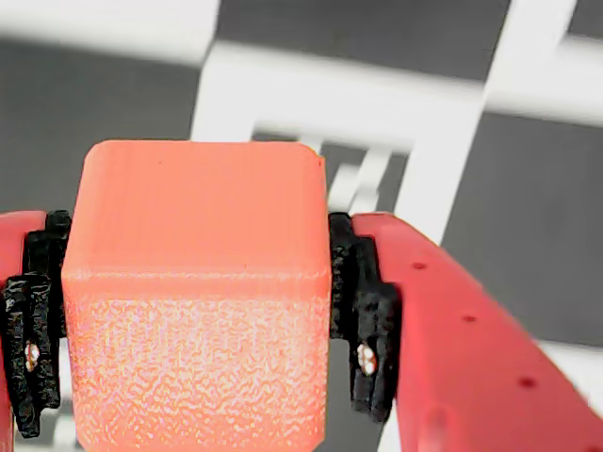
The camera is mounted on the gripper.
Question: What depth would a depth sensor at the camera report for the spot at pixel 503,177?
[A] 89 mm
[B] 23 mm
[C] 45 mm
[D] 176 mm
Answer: D

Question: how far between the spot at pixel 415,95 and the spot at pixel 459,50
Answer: 16 mm

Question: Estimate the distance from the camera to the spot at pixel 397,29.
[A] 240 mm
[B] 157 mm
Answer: B

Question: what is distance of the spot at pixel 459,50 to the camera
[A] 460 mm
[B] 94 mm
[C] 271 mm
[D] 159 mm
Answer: D

